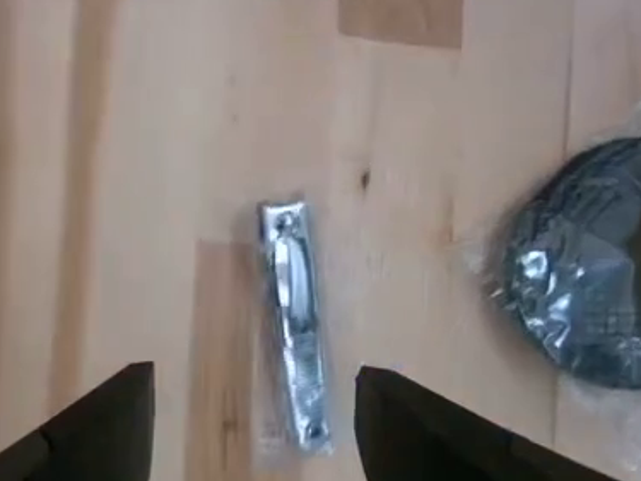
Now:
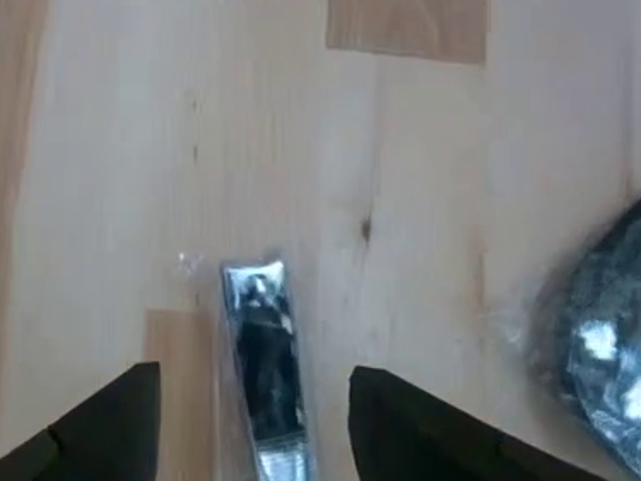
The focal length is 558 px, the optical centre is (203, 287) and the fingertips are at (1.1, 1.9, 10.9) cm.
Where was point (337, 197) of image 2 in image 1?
[344, 154]
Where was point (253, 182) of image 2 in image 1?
[282, 140]
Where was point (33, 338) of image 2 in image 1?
[112, 263]
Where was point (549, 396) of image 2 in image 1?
[497, 307]
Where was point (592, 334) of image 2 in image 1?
[530, 261]
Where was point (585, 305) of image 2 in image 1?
[526, 239]
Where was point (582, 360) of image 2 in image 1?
[522, 280]
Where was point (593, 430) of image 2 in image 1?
[528, 332]
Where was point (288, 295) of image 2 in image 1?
[307, 228]
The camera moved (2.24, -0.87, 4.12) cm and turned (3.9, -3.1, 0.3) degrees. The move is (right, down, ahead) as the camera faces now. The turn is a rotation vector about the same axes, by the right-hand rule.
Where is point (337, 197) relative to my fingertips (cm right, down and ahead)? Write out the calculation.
Match in image 1: (344, 154)
Lens distortion: small
With the camera's turn undone = (344, 154) rotated by (-3.9, 3.1, -0.3) degrees = (374, 191)
Parallax in x = 374 - 337 = 37 px
Pixels from centre = 374 - 203 = 171 px
Depth = (focal length · move right - pixels from centre · move ahead) / parallax = (558 · 2.24 - 171 · 4.12) / 37 = (1249.92 - 704.52) / 37 = 545.4 / 37 = 14.7 cm
Right of the camera = (x - centre x) · depth / focal length = (337 - 203) · 14.7 / 558 = 3.5 cm
Down from the camera = (y - centre y) · depth / focal length = (197 - 287) · 14.7 / 558 = -2.4 cm
From the fingertips = (right, down, depth) - fingertips = (3.5, -2.4, 14.7) - (1.1, 1.9, 10.9) = (2.4, -4.3, 3.8) cm
Between the fingers? no
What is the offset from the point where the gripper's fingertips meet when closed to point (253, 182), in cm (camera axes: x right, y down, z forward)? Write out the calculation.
Match in image 1: (282, 140)
Lens distortion: small
With the camera's turn undone = (282, 140) rotated by (-3.9, 3.1, -0.3) degrees = (311, 178)
Parallax in x = 311 - 253 = 58 px
Pixels from centre = 311 - 203 = 108 px
Depth = (focal length · move right - pixels from centre · move ahead) / parallax = (558 · 2.24 - 108 · 4.12) / 58 = (1249.92 - 444.96) / 58 = 804.96 / 58 = 13.9 cm
Right of the camera = (x - centre x) · depth / focal length = (253 - 203) · 13.9 / 558 = 1.2 cm
Down from the camera = (y - centre y) · depth / focal length = (182 - 287) · 13.9 / 558 = -2.6 cm
From the fingertips = (right, down, depth) - fingertips = (1.2, -2.6, 13.9) - (1.1, 1.9, 10.9) = (0.1, -4.5, 3.0) cm
Between the fingers? no
